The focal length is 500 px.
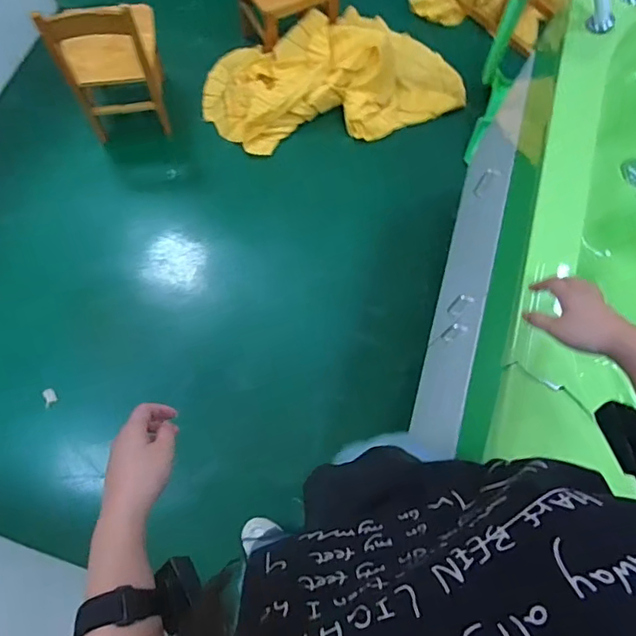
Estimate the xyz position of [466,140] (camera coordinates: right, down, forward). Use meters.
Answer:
(0.533, -0.641, 1.806)

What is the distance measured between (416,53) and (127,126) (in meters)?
1.09

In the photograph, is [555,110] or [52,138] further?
[52,138]

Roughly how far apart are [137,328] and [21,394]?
47.3 centimetres

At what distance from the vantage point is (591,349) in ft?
1.71

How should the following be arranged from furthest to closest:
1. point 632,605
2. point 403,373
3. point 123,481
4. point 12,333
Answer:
point 12,333, point 403,373, point 123,481, point 632,605

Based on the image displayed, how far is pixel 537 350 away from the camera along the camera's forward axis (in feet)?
2.33

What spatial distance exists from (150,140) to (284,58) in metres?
0.54

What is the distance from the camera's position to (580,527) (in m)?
0.22

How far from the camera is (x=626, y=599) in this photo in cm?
18.5

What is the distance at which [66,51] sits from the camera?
4.767 ft

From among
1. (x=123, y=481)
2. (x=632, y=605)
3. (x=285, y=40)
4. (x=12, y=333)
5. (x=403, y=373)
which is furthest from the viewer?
(x=12, y=333)

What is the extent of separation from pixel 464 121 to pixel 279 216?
76.8 centimetres

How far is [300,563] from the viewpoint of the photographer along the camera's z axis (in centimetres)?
31.4

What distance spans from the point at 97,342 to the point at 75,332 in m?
0.09

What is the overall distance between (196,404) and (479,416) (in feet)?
3.38

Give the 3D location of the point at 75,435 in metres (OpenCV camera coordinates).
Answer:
(-0.905, 0.436, 1.841)

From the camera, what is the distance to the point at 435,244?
160.3 centimetres

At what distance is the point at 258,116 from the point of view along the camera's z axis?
5.593ft

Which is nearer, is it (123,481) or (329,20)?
(123,481)

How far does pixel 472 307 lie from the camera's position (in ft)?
3.58

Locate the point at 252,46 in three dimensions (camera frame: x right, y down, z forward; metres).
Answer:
(-0.243, -1.000, 1.823)

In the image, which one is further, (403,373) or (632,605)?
(403,373)
